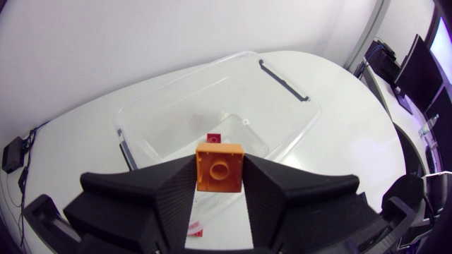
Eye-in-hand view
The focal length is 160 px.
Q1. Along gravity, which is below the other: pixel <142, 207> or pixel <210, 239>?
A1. Pixel <210, 239>.

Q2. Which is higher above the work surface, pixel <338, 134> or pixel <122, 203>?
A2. Pixel <122, 203>.

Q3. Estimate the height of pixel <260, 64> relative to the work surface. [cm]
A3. 16 centimetres.

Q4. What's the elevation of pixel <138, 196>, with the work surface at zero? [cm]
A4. 30 centimetres.

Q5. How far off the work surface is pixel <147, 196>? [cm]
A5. 30 centimetres.

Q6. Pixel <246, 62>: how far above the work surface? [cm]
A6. 16 centimetres.

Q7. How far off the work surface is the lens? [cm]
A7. 34 centimetres.

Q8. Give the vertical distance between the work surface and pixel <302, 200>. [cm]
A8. 30 centimetres.

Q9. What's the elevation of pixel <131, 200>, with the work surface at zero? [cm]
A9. 30 centimetres.

